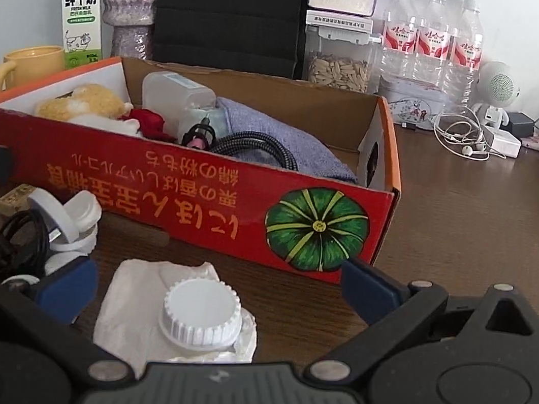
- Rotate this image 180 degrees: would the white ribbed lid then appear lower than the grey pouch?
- no
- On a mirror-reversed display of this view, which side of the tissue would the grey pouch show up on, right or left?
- left
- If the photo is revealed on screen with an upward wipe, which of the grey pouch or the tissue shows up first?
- the tissue
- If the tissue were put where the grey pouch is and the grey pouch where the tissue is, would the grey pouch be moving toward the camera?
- yes
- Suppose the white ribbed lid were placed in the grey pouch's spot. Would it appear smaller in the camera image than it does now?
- yes
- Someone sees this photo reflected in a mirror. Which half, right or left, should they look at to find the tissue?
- right
